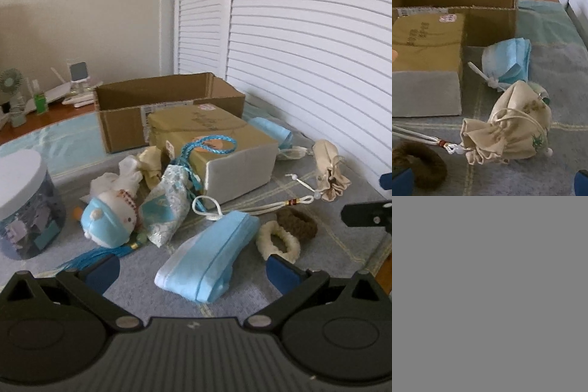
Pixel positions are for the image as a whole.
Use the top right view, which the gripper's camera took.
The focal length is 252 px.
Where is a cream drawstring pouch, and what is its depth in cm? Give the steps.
Location: (513, 124)
Endpoints: (500, 96), (511, 160)
Size in the image = sqrt((511 - 500)^2 + (160 - 96)^2) = 65 px
True size: about 5.1 cm
Distance from the camera = focal length * true size / size in the image = 252 * 5.1 / 65 = 19.8 cm
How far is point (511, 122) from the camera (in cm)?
18.3
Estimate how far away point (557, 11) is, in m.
0.451
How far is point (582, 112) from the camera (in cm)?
26.1
